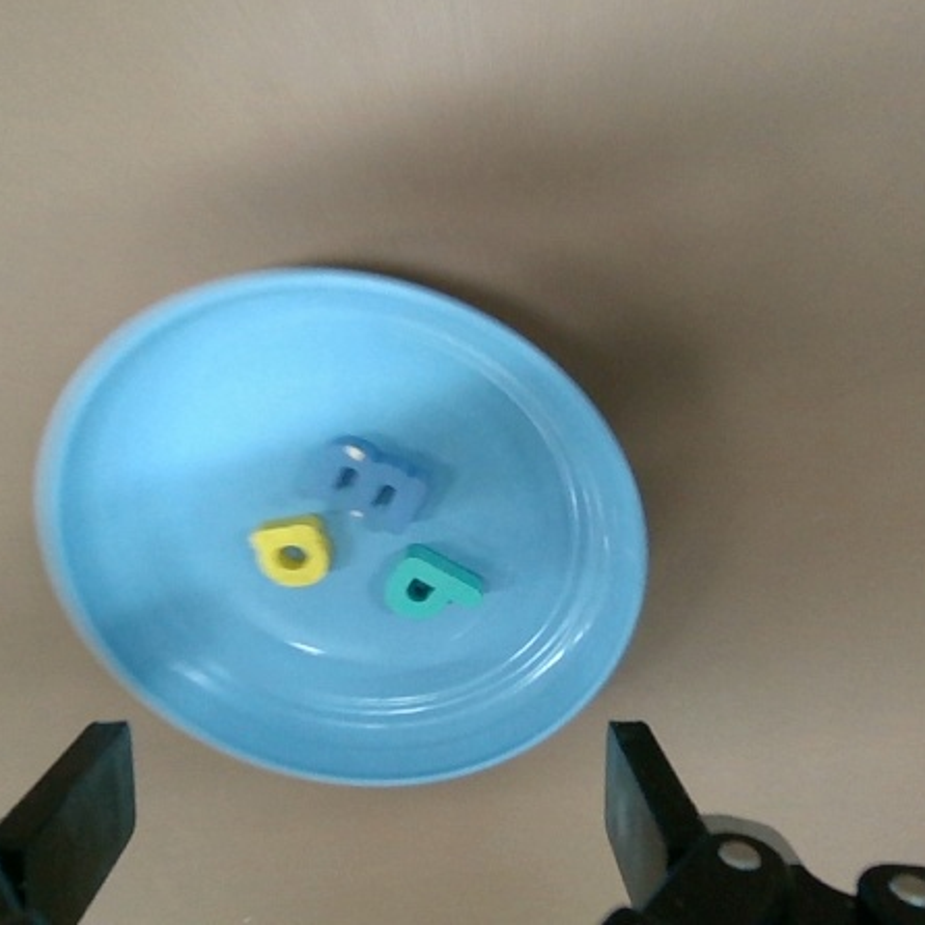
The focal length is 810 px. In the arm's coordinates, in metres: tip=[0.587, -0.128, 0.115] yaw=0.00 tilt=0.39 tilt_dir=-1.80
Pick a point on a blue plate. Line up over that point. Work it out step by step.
Blue plate: pixel (189, 436)
Where the gripper would land: (422, 472)
Gap right in the image: about -0.077 m
Gap up in the image: about 0.011 m
Image right, in the arm's axes = (cos(yaw), sin(yaw)) = (cos(0.00), sin(0.00)) = (1.000, 0.000)
Image up, in the arm's axes = (-sin(yaw), cos(yaw)) = (0.000, 1.000)
Move = gap right * image right + gap up * image up = -0.077 * (1.000, 0.000) + 0.011 * (0.000, 1.000) = (-0.077, 0.011) m
New position = tip + move = (0.587, -0.128) + (-0.077, 0.011) = (0.510, -0.117) m
Distance to move = sqrt((-0.077)^2 + 0.011^2) = 0.078 m
Already lined up (within 0.02 m)? 0.078 >= 0.02, so no
